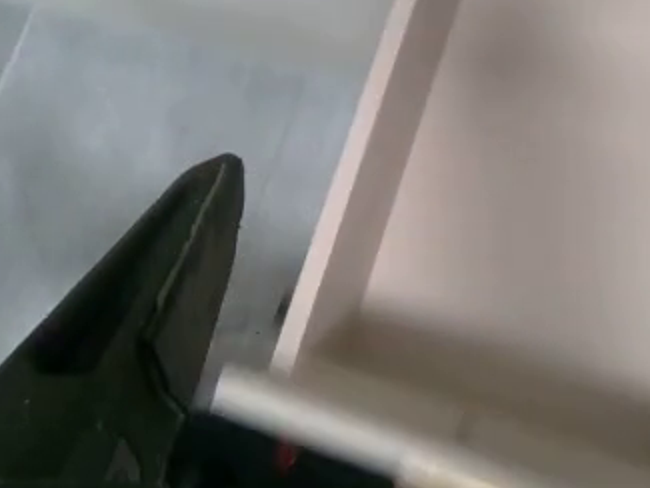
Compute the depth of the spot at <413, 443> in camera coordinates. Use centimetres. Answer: 46.1
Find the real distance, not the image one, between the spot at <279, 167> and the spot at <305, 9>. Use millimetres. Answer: 410
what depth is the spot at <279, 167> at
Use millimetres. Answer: 1108
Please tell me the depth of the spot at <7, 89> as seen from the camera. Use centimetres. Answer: 129.7
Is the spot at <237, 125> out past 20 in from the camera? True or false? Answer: True.
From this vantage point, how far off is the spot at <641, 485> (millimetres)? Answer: 475
